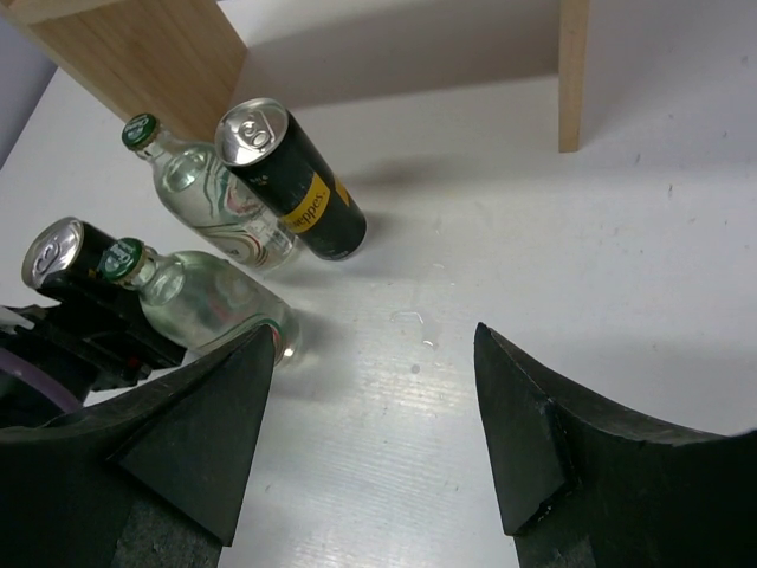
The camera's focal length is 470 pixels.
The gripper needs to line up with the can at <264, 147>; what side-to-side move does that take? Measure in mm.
Left: 74 mm.
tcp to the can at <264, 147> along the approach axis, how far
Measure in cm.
16.9 cm.
